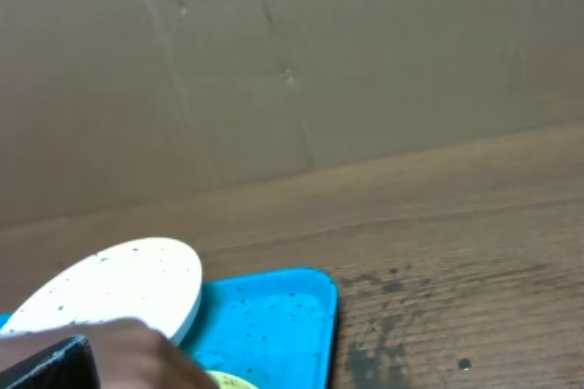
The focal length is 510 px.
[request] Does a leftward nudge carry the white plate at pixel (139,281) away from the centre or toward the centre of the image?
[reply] Away from the centre
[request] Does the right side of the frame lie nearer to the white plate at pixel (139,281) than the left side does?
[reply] No
